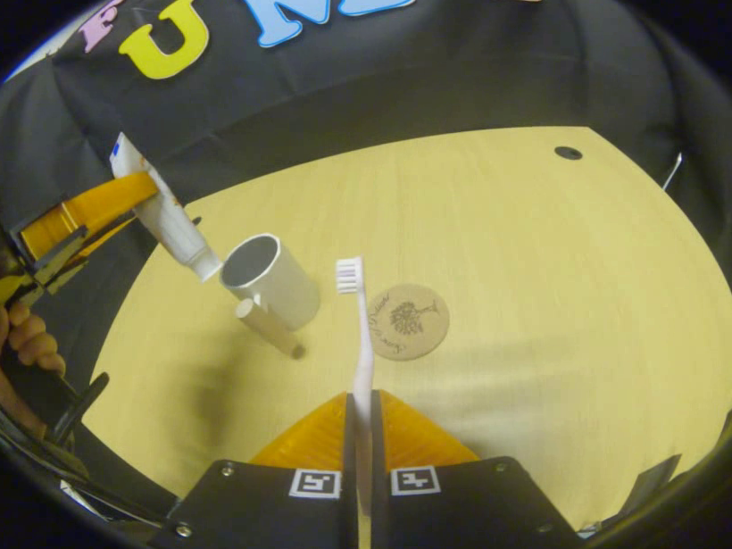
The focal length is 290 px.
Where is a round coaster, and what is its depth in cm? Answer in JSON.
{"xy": [410, 318], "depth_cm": 27.5}
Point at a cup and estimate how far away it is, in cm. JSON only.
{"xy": [263, 275], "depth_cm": 24.1}
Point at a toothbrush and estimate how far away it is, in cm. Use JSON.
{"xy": [350, 266], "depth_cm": 15.4}
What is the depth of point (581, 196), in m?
0.32
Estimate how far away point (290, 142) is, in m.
0.62
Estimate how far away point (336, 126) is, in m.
0.57
